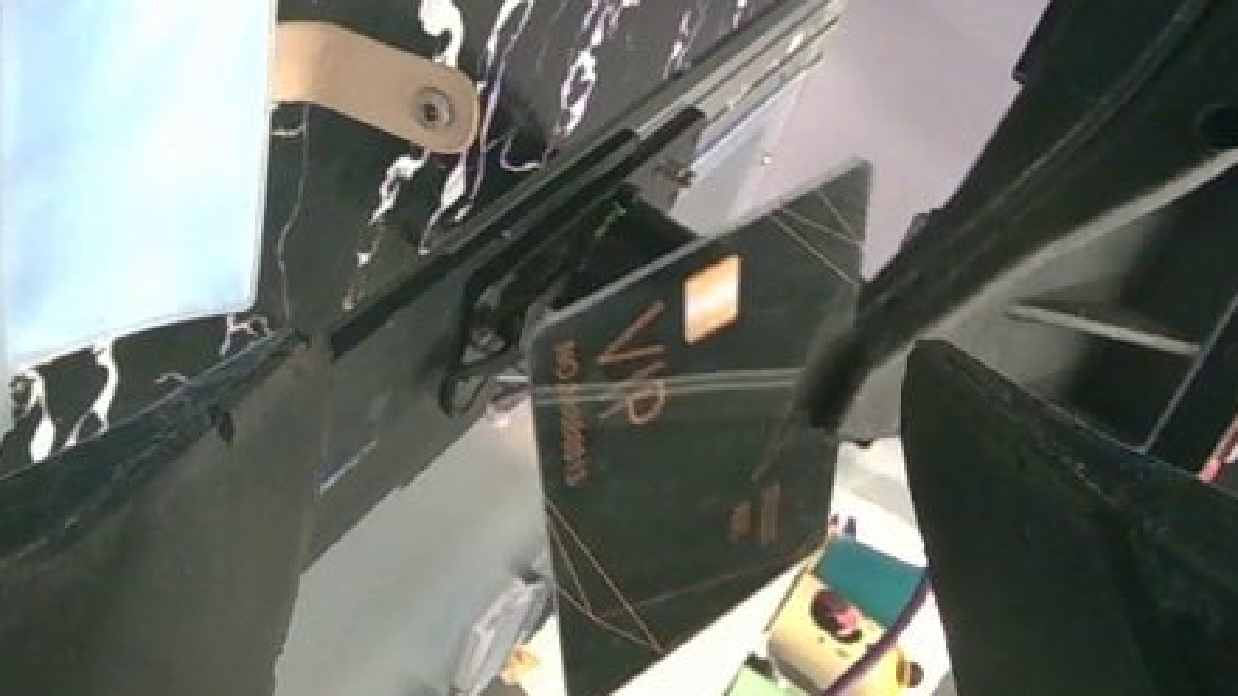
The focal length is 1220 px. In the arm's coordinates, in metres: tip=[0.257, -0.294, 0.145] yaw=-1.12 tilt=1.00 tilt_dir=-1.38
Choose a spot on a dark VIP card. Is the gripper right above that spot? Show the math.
Dark VIP card: at (694, 461)
Going straight down, the gripper lands at: (607, 350)
Gap right in the picture ≈ 0.001 m
Gap up in the picture ≈ -0.025 m
Picture right, in the arm's axes = (cos(yaw), sin(yaw)) = (cos(-1.12), sin(-1.12)) = (0.436, -0.900)
Picture up, in the arm's axes = (-sin(yaw), cos(yaw)) = (0.900, 0.436)
Move = gap right * picture right + gap up * picture up = 0.001 * (0.436, -0.900) + (-0.025) * (0.900, 0.436) = (-0.022, -0.012) m
Goal = tip + move = (0.257, -0.294) + (-0.022, -0.012) = (0.235, -0.306) m
Length of the move = sqrt((-0.022)^2 + (-0.012)^2) = 0.025 m
Lined up (within 0.02 m)? 0.025 >= 0.02, so no
